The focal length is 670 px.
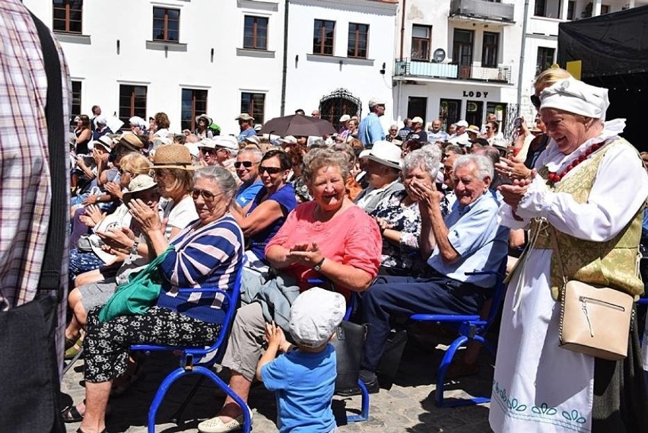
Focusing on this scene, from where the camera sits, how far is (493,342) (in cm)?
457

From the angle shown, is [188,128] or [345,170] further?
[188,128]

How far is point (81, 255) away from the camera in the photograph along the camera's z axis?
512 centimetres

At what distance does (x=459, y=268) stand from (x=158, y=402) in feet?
6.67

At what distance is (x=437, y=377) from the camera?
14.4 ft

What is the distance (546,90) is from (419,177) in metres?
1.56

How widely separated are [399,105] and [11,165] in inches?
1173

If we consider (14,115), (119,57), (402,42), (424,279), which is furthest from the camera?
(402,42)

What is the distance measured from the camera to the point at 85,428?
3547mm

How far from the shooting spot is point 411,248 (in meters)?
4.71

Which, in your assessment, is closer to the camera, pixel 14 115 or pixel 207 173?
pixel 14 115

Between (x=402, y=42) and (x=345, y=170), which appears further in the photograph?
(x=402, y=42)

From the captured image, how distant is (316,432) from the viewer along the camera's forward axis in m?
3.04

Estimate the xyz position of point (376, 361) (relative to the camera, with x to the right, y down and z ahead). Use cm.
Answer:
(34, 92, 424)

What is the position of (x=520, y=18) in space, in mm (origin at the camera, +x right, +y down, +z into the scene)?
(9765, -9822, 33062)

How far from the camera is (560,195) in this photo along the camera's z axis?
2.79 metres

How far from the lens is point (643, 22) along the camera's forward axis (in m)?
7.18

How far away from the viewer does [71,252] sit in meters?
5.27

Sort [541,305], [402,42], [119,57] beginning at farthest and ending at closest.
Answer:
[402,42] > [119,57] > [541,305]

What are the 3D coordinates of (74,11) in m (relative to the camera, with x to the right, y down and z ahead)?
(-9.11, -7.49, 24.28)

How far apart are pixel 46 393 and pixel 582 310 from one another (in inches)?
87.5

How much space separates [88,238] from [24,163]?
13.5ft

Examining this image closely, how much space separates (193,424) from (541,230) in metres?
2.26
